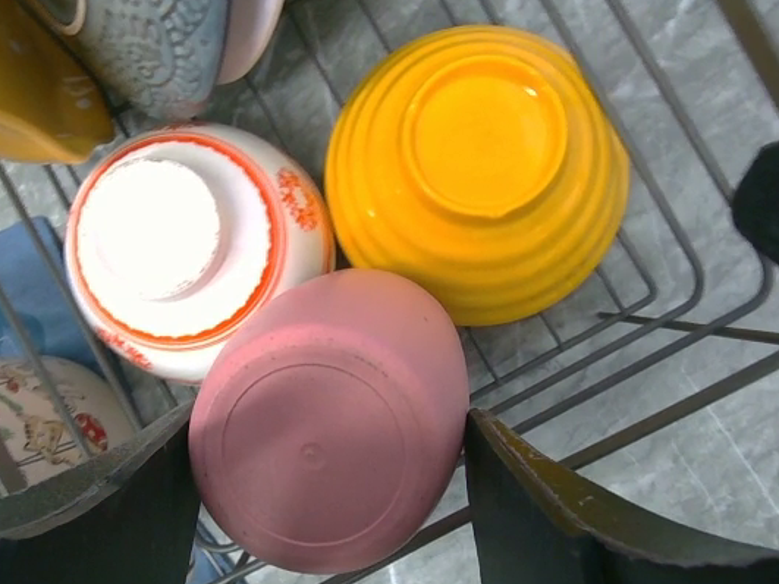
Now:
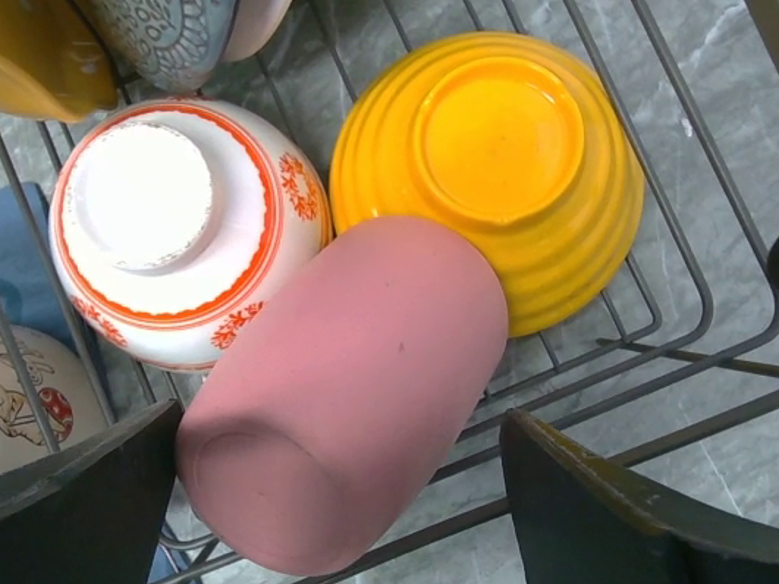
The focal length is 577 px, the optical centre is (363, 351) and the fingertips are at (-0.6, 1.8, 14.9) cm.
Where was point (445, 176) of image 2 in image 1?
[436, 176]
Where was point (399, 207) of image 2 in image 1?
[395, 207]
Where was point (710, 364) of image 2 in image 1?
[706, 333]
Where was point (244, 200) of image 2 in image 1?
[248, 220]
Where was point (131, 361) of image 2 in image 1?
[155, 380]
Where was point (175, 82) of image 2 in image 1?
[169, 114]
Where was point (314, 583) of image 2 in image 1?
[349, 577]
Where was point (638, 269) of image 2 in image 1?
[630, 242]
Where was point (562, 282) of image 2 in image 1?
[558, 263]
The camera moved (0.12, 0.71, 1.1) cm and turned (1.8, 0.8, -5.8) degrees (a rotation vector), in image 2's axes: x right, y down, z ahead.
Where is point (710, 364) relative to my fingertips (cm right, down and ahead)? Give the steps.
In image 1: (706, 333)
Lens distortion: small
Corrected for the turn = (706, 333) rotated by (-1.8, -0.8, 5.8) degrees = (694, 385)
Disparity in y = 385 - 364 = 21 px
Pixels from centre = 385 - 351 = 34 px
Depth = (focal length * move down - pixels from centre * move ahead) / disparity = (577 * 0.71 - 34 * 1.1) / 21 = (409.67 - 37.4) / 21 = 372.27 / 21 = 17.7 cm
Right of the camera ~ 10.8 cm
Down from the camera ~ 0.4 cm
From the fingertips = (right, down, depth) - fingertips = (10.8, 0.4, 17.7) - (-0.6, 1.8, 14.9) = (11.4, -1.4, 2.8) cm
Between the fingers? no
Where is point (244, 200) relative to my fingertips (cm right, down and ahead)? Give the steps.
In image 1: (248, 220)
Lens distortion: small
Corrected for the turn = (248, 220) rotated by (-1.8, -0.8, 5.8) degrees = (253, 227)
Disparity in y = 227 - 200 = 27 px
Pixels from centre = 227 - 351 = -124 px
Depth = (focal length * move down - pixels from centre * move ahead) / disparity = (577 * 0.71 - (-124) * 1.1) / 27 = (409.67 - (-136.4)) / 27 = 546.07 / 27 = 20.2 cm
Right of the camera = (x - centre x) * depth / focal length = (244 - 363) * 20.2 / 577 = -4.2 cm
Down from the camera = (y - centre y) * depth / focal length = (200 - 351) * 20.2 / 577 = -5.3 cm
From the fingertips = (right, down, depth) - fingertips = (-4.2, -5.3, 20.2) - (-0.6, 1.8, 14.9) = (-3.6, -7.1, 5.3) cm
Between the fingers? no
